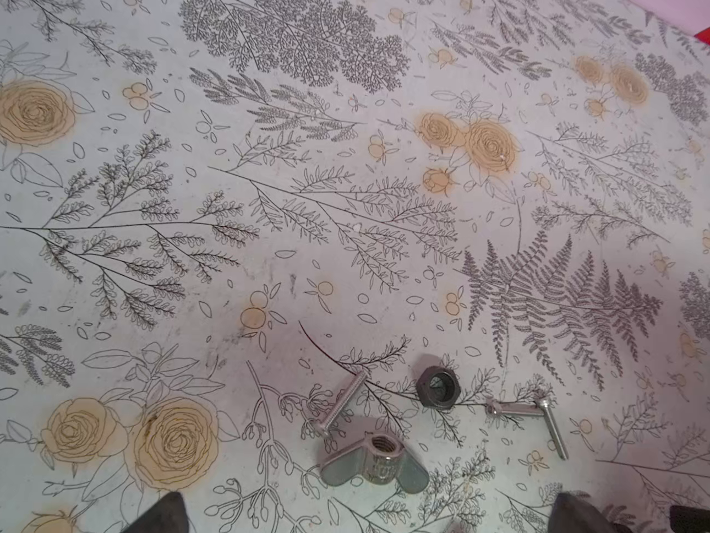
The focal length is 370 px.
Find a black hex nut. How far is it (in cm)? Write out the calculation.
Pixel: (438, 389)
Edges: (415, 387), (460, 387)
Size in the image = 460 − 415 = 45 px
Real size ≈ 2.5 cm
Distance from the camera = focal length × real size ÷ size in the image = 370 × 2.5 ÷ 45 = 20.6 cm
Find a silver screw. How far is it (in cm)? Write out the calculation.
Pixel: (321, 426)
Edges: (316, 433), (368, 374)
Size in the image = √((368 − 316)² + (433 − 374)²) = 79 px
Real size ≈ 3.9 cm
Distance from the camera = focal length × real size ÷ size in the image = 370 × 3.9 ÷ 79 = 18.3 cm
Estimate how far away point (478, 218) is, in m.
0.25
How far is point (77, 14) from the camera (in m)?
0.22
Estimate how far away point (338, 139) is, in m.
0.24
